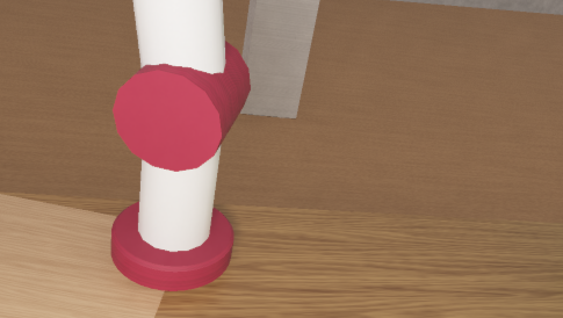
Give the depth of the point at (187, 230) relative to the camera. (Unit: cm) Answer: 65.8
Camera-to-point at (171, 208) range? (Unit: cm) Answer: 63.9
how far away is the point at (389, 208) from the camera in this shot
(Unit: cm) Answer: 207.5
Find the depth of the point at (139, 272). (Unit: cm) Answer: 65.4
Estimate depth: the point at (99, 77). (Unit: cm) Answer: 252.7
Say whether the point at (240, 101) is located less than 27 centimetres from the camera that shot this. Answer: No
